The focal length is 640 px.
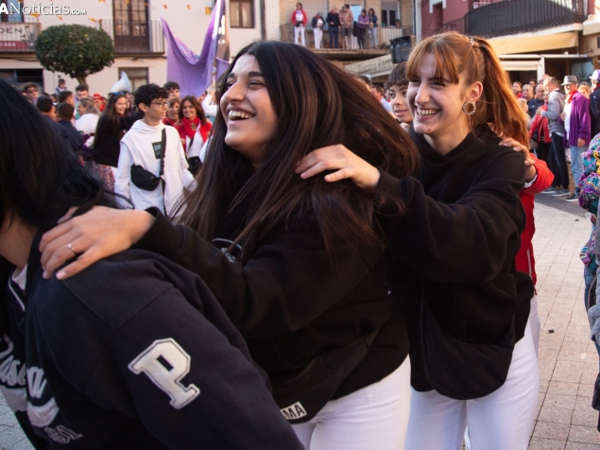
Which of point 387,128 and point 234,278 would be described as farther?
point 387,128

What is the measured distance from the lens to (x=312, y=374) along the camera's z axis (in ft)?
5.60

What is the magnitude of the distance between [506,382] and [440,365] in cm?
30

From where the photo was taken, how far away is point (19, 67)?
83.7 ft

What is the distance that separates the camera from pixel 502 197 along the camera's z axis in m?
2.02

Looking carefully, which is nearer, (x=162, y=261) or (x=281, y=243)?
(x=162, y=261)

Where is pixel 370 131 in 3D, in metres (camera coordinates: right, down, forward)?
(0.21, -0.27, 1.87)

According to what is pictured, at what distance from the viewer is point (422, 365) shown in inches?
87.6

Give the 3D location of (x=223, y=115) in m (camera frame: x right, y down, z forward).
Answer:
(-0.25, -0.35, 2.06)

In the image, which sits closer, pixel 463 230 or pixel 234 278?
pixel 234 278

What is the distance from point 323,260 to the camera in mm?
1582

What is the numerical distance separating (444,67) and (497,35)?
76.1 ft

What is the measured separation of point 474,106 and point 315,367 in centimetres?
125

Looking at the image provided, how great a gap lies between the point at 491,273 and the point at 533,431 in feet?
6.45

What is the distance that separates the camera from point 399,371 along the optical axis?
75.6 inches

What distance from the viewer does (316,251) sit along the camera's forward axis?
1572 millimetres

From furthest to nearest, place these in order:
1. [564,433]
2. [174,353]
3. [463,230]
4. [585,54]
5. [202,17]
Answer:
[202,17]
[585,54]
[564,433]
[463,230]
[174,353]

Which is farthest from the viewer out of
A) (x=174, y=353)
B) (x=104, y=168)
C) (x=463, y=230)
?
(x=104, y=168)

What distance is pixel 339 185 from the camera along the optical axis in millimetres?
1669

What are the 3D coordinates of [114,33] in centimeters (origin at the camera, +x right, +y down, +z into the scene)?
(-758, -783, 2606)

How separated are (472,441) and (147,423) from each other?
159 cm

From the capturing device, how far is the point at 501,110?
2463mm

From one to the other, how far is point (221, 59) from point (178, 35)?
1655cm
